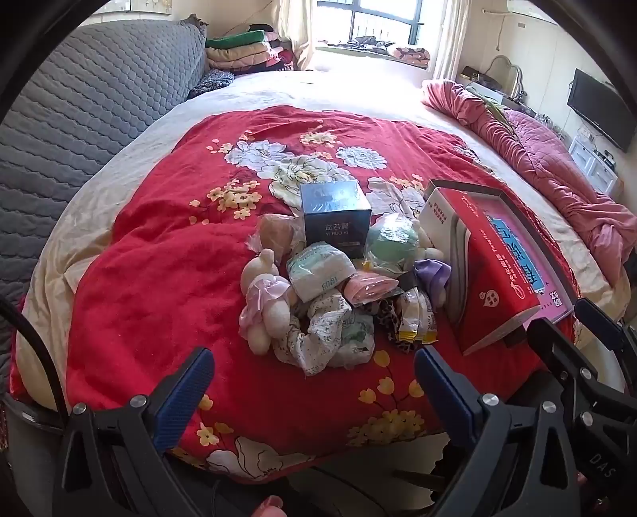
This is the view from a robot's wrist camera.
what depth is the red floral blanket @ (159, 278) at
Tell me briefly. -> Estimated at 24.6 cm.
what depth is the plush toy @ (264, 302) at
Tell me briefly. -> Estimated at 19.2 cm.
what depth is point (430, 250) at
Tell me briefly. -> Estimated at 24.4 cm.
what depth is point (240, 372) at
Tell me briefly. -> Estimated at 20.7 cm.
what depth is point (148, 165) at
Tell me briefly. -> Estimated at 42.2 cm.
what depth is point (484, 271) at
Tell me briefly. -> Estimated at 19.5 cm.
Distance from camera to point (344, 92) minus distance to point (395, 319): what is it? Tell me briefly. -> 65.8 cm.
